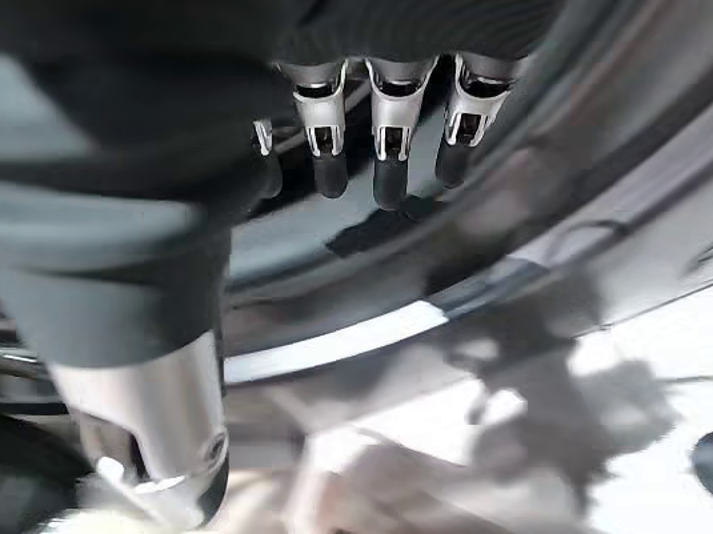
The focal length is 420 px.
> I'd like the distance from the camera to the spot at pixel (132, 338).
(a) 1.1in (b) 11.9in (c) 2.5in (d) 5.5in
c
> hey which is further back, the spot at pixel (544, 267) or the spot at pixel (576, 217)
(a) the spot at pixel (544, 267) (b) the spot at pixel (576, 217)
a
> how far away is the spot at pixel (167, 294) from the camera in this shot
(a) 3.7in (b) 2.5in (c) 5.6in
b
